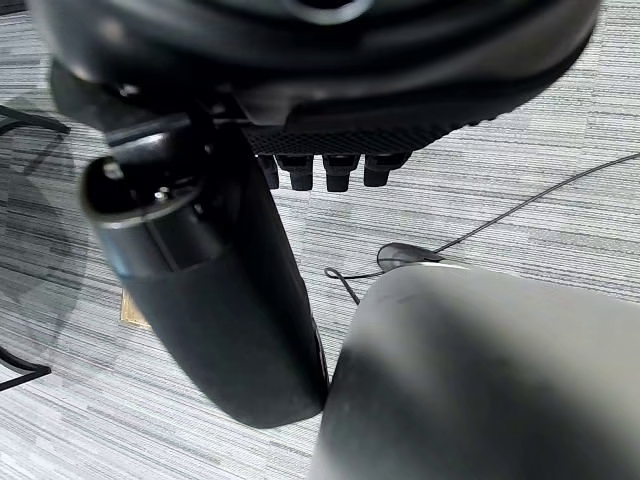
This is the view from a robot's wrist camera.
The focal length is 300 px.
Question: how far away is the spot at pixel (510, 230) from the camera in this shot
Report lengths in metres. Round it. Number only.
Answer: 0.55

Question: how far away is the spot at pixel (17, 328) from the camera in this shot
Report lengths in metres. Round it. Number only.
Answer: 0.90

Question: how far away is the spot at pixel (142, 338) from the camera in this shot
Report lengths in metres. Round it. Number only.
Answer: 0.78

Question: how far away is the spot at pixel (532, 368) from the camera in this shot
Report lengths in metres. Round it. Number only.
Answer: 0.08

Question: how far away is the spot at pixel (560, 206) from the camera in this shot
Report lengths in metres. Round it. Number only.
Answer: 0.53

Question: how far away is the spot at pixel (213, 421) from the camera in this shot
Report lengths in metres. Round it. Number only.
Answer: 0.74

